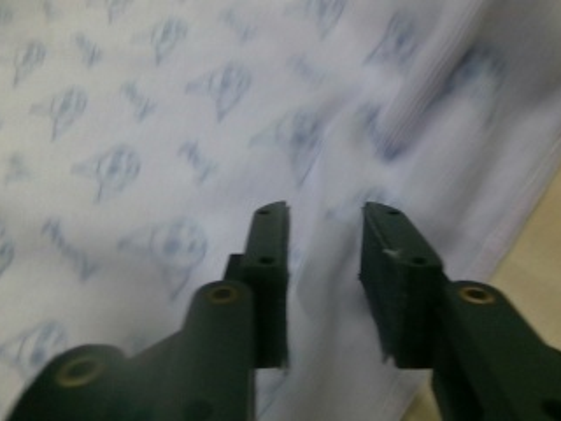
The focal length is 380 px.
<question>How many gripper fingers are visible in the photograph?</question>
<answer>Two gripper fingers</answer>
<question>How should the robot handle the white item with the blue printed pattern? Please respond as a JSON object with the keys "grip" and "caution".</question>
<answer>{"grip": "Pinch a raised fold gently between the fingers", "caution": "Lift slowly to avoid snagging or pulling the material"}</answer>
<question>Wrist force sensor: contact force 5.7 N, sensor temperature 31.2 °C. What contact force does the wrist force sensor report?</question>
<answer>5.7 N</answer>
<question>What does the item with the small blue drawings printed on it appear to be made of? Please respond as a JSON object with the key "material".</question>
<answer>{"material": "soft woven or knitted fabric"}</answer>
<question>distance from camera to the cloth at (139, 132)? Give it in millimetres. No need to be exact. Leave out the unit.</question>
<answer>179</answer>
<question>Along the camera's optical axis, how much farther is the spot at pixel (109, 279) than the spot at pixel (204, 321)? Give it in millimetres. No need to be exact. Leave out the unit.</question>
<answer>78</answer>
